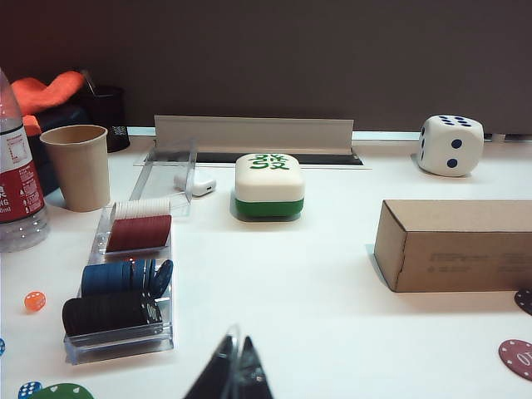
Prompt: Current distance from fingertips to the bottle? Use centimetres. Leave out the unit.
Response: 37.6

Prompt: Is the gripper more to the left than the red chip is? (yes/no)
Response: yes

Prompt: Can you tell which is nearer the fingertips, the paper cup or the box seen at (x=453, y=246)?
Response: box

